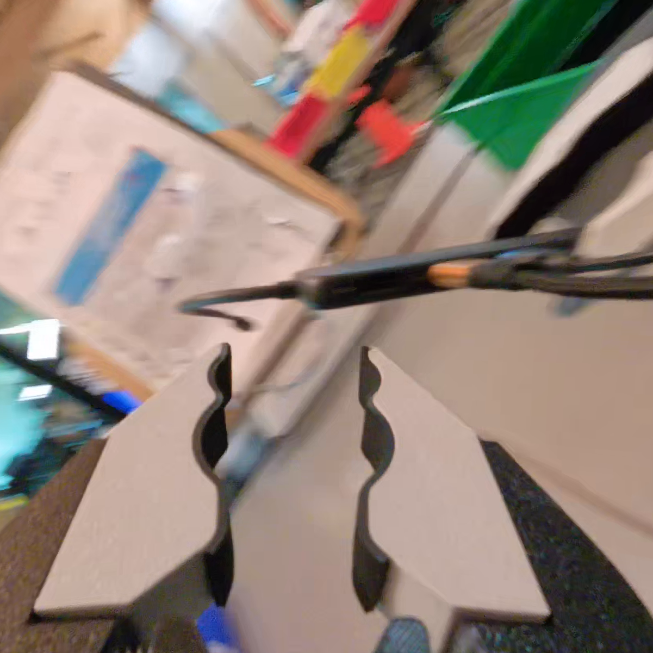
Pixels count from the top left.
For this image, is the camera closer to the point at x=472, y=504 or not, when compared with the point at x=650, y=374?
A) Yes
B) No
A

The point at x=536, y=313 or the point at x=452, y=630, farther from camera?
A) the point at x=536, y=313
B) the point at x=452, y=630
A

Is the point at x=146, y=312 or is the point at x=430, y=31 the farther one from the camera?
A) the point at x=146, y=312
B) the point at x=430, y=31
B

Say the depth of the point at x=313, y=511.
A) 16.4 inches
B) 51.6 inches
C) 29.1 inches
A

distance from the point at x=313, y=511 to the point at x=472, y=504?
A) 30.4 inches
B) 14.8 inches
B

